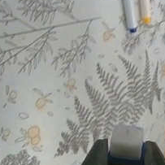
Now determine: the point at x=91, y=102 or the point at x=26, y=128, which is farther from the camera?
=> the point at x=91, y=102
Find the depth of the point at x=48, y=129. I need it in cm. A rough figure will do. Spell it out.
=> twenty-nine centimetres
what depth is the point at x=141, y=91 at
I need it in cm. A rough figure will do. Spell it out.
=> thirty-seven centimetres
